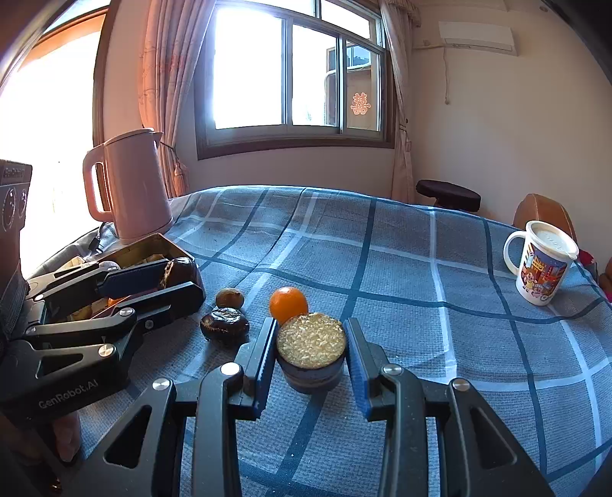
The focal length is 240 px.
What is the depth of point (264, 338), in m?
0.098
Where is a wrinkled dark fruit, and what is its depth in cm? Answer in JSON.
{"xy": [226, 325], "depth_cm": 18.2}
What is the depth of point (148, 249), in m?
0.302
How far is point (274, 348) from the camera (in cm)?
10.3
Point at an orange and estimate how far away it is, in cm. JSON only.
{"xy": [287, 302], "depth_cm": 20.6}
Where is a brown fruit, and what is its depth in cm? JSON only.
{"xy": [228, 297], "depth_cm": 22.3}
